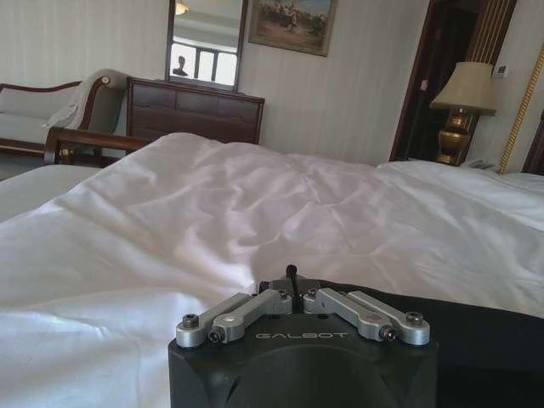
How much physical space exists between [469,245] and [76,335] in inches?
27.27

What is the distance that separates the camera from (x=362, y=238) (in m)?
0.586

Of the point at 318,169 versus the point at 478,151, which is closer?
the point at 318,169

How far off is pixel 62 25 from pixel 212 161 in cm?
297.8

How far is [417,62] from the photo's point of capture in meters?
3.431

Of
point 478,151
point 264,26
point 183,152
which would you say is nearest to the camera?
point 183,152

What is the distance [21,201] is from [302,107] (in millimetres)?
2959

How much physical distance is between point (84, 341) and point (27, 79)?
3771 mm

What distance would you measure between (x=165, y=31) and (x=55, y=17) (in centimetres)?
93.4

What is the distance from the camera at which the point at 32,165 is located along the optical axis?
280.0cm

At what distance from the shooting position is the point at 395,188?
3.617 feet

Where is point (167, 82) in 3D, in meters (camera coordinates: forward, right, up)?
(3.007, -0.948, 1.144)

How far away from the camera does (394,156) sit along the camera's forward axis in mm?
3711

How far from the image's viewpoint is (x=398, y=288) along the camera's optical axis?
42.1cm

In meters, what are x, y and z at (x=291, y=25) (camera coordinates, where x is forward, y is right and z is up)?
(3.249, 0.182, 1.786)

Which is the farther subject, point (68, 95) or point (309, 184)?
point (68, 95)

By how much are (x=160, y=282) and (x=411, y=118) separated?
3.773m

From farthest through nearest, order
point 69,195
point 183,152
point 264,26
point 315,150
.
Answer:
point 315,150 > point 264,26 > point 183,152 > point 69,195

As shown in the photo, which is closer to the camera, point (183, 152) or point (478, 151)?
point (183, 152)

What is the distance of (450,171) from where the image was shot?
1382mm

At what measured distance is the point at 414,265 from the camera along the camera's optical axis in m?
0.505

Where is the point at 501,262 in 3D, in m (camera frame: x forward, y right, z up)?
(0.623, 0.427, -0.100)

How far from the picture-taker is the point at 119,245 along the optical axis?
1.181ft
